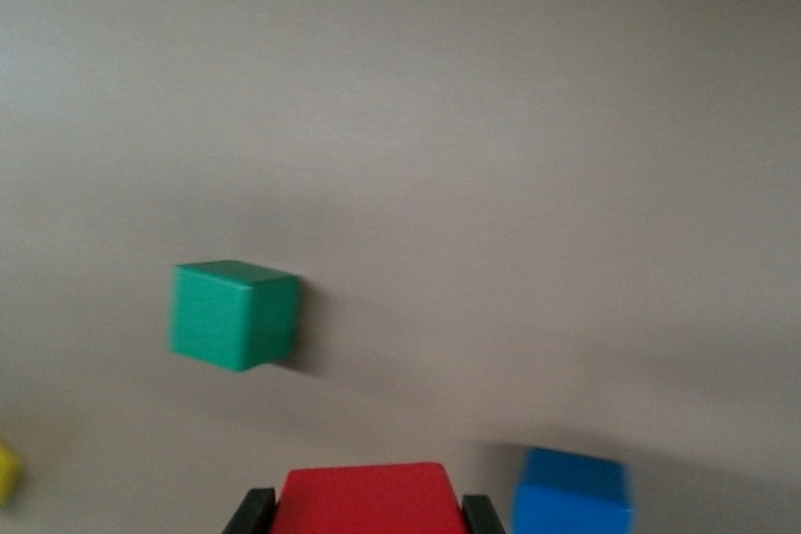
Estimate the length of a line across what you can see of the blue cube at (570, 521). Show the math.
Actual span: about 4.9 cm
Edges: (515, 511), (629, 532)
Apparent span = sqrt((629 - 515)^2 + (532 - 511)^2) = 116 px
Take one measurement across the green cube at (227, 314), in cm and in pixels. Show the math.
Actual span: about 6.7 cm
Edges: (172, 311), (295, 319)
Apparent span = sqrt((295 - 172)^2 + (319 - 311)^2) = 123 px
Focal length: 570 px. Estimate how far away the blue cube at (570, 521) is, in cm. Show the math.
Distance from the camera = focal length * actual span / apparent span = 570 * 4.9 / 116 = 24.1 cm
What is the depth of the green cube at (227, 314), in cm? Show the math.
Distance from the camera = focal length * actual span / apparent span = 570 * 6.7 / 123 = 31.0 cm
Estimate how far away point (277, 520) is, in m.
0.152
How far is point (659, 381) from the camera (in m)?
0.278
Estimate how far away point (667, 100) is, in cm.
25.9
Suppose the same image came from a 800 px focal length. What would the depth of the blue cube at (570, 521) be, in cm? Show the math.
Distance from the camera = focal length * actual span / apparent span = 800 * 4.9 / 116 = 33.8 cm
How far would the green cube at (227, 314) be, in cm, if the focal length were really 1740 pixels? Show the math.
Distance from the camera = focal length * actual span / apparent span = 1740 * 6.7 / 123 = 94.8 cm
